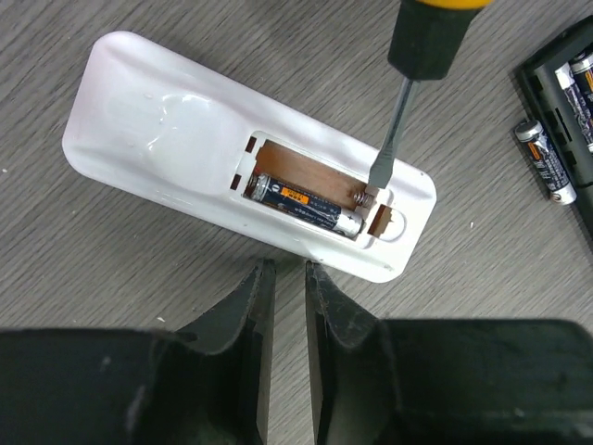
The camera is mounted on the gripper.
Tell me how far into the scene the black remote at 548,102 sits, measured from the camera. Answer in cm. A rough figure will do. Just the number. 15
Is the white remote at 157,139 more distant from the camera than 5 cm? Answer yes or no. yes
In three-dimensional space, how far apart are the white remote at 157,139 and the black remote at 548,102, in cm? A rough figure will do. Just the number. 16
